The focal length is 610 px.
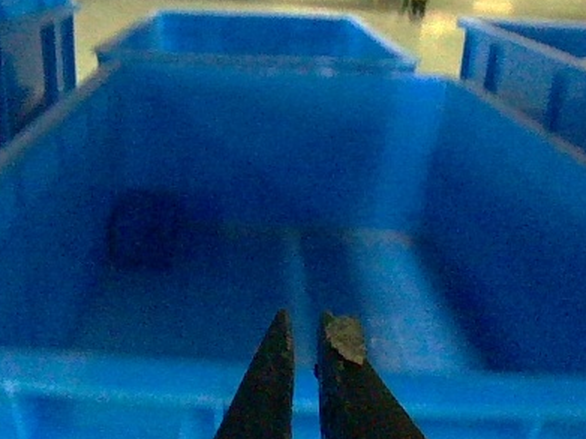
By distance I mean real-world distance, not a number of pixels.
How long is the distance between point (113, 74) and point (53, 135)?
17.4cm

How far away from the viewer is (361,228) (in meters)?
0.603

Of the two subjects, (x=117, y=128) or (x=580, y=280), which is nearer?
(x=580, y=280)

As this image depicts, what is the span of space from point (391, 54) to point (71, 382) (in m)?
0.580

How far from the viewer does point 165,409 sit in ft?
0.525

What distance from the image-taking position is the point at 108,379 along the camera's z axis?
149 mm

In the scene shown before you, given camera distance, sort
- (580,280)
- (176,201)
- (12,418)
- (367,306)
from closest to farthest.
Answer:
1. (12,418)
2. (580,280)
3. (367,306)
4. (176,201)

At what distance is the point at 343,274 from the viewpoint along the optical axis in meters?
0.534

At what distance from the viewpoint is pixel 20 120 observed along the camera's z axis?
2.434 feet

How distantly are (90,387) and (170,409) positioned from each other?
2.3cm

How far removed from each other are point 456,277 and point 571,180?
18.5 centimetres

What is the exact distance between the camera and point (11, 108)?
69.9 centimetres

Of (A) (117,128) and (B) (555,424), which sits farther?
(A) (117,128)

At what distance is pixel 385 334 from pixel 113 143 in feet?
0.882

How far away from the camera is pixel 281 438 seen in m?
0.072

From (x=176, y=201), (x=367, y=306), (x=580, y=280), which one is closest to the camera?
(x=580, y=280)

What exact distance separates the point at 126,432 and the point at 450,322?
36.3cm

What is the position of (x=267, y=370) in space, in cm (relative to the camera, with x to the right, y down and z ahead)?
(-0.4, 2.1, 8.5)

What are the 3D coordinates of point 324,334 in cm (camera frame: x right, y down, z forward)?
(0.5, 1.8, 9.8)

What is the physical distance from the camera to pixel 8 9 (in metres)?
0.677

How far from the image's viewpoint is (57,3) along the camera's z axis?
0.845 m

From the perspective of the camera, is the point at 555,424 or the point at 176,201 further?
the point at 176,201

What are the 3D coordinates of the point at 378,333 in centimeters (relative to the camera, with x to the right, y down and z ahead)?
(6.4, 8.6, 46.9)
